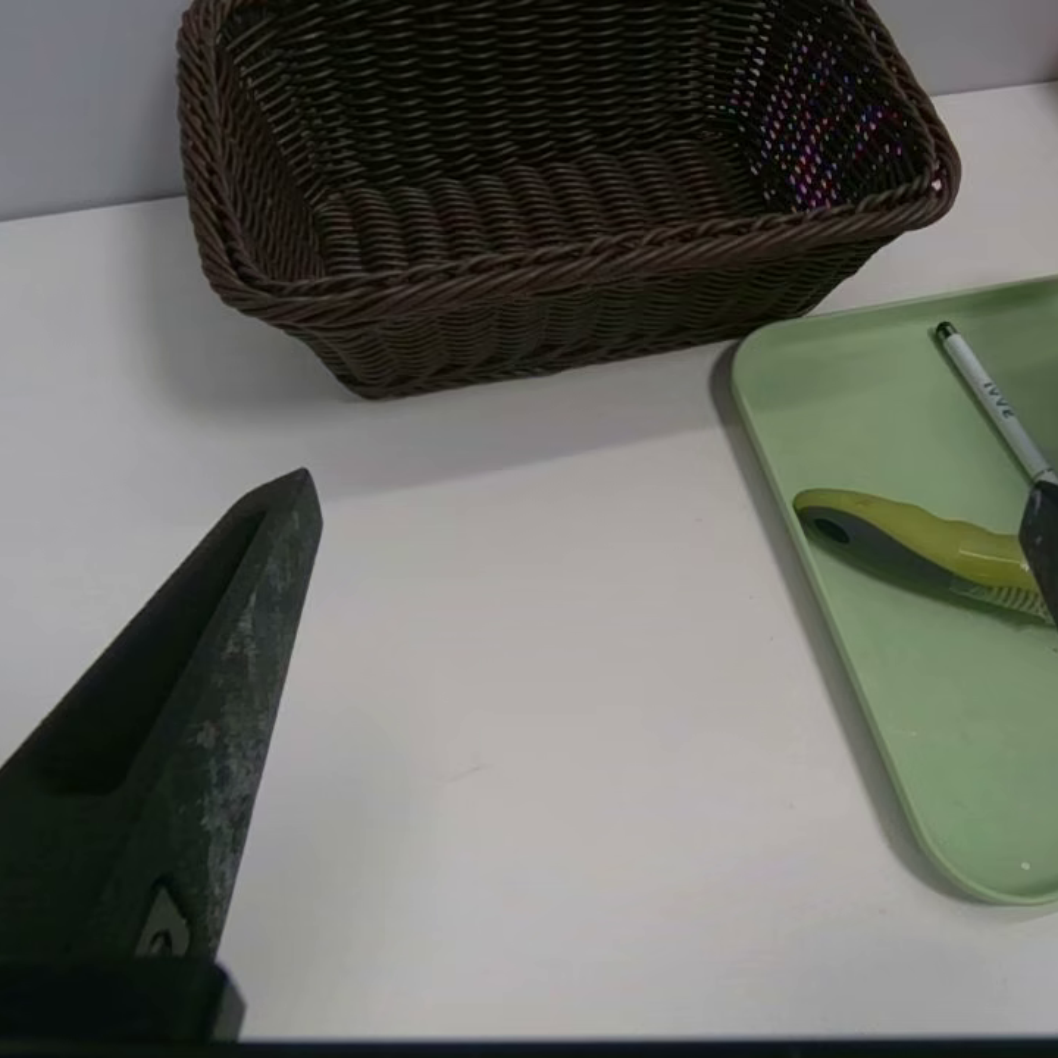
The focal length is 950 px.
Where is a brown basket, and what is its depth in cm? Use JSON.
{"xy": [520, 185], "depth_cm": 49.2}
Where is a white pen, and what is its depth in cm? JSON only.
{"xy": [952, 343], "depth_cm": 44.7}
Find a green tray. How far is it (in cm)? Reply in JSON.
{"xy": [861, 416], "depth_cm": 43.1}
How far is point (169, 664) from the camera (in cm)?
8.5
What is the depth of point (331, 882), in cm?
32.3
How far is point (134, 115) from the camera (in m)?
0.458
